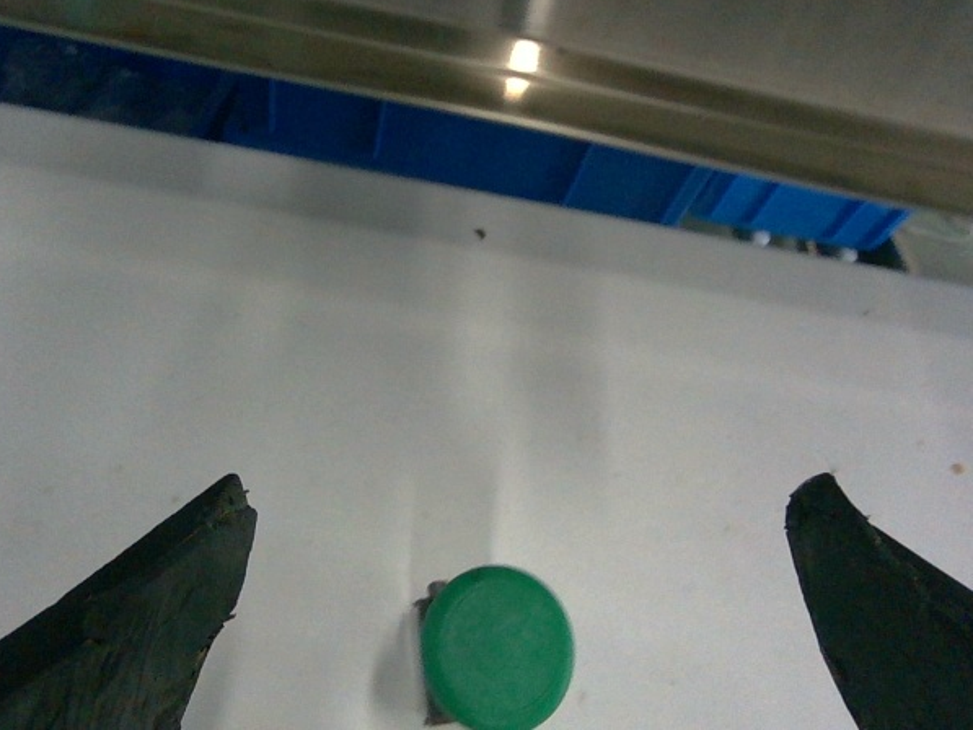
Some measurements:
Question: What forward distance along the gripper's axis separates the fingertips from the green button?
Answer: around 22 mm

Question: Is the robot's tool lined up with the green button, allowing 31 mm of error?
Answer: no

